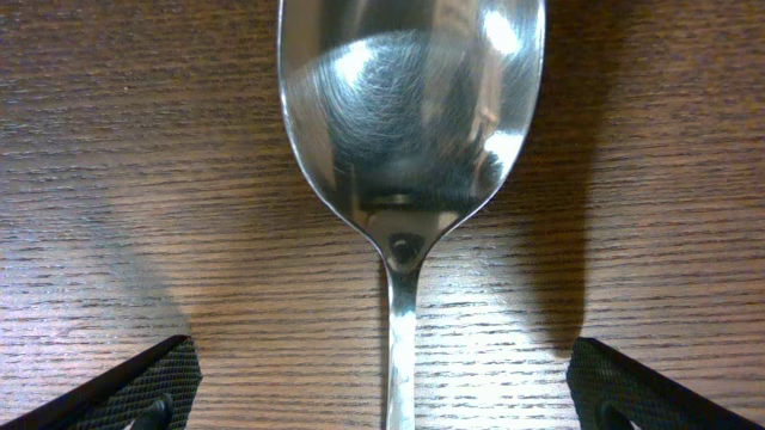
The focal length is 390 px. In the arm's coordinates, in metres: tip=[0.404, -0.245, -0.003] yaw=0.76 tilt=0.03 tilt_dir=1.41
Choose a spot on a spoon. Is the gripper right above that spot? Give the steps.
Spoon: at (410, 73)
Going straight down, the gripper lands at: (378, 346)
Error right in the image ≈ 0.005 m
Error up in the image ≈ 0.066 m
Image right, in the arm's axes = (cos(yaw), sin(yaw)) = (cos(0.76), sin(0.76)) = (0.725, 0.689)
Image up, in the arm's axes = (-sin(yaw), cos(yaw)) = (-0.689, 0.725)
Move = error right × image right + error up × image up = 0.005 × (0.725, 0.689) + 0.066 × (-0.689, 0.725) = (-0.042, 0.051) m
Goal = tip + move = (0.404, -0.245) + (-0.042, 0.051) = (0.362, -0.194) m
Distance to move = √((-0.042)² + 0.051²) = 0.066 m
Lined up (within 0.02 m)? 0.066 ≥ 0.02, so no
